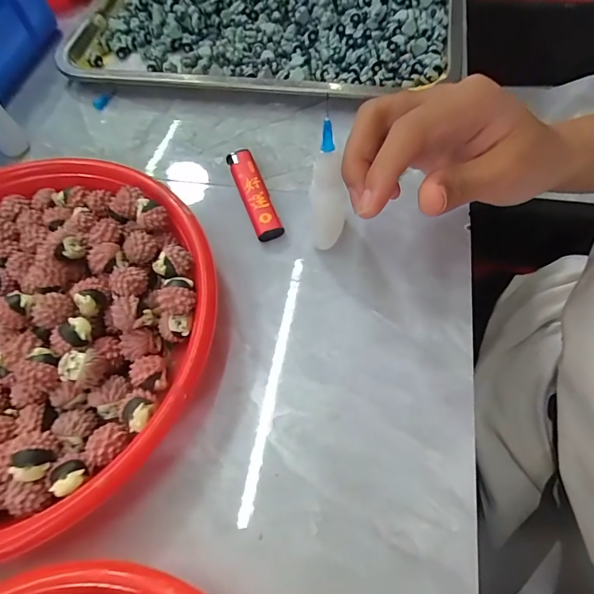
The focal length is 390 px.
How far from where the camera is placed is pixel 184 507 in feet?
0.629

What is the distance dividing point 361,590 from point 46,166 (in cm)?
31.2

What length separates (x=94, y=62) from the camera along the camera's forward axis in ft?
1.170

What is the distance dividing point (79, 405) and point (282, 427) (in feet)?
0.358

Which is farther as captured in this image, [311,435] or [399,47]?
[399,47]

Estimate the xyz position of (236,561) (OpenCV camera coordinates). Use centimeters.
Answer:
(-2.8, 12.3, 18.0)

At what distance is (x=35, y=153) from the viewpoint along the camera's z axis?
1.042 ft

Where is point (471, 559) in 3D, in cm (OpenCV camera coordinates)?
(7.8, 11.8, 17.5)

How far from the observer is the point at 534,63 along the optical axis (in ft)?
2.332

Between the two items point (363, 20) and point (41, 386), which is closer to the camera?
point (41, 386)

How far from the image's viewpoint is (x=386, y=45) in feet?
1.085

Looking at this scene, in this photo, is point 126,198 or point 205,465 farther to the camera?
point 126,198

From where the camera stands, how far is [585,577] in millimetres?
274

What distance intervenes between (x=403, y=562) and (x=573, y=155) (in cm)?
23.1

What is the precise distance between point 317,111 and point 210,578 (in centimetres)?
31.7

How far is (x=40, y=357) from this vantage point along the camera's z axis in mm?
199

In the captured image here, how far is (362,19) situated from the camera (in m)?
0.348

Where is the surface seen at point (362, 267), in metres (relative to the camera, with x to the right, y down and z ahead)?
(0.042, -0.019, 0.251)

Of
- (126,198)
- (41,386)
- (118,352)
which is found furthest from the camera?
(126,198)

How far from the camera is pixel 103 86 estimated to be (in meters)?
0.333

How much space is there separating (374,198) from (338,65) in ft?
0.689

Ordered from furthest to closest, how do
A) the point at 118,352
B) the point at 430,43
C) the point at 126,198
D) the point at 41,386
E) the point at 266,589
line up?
the point at 430,43
the point at 126,198
the point at 118,352
the point at 41,386
the point at 266,589

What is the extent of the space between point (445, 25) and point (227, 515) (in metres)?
0.403
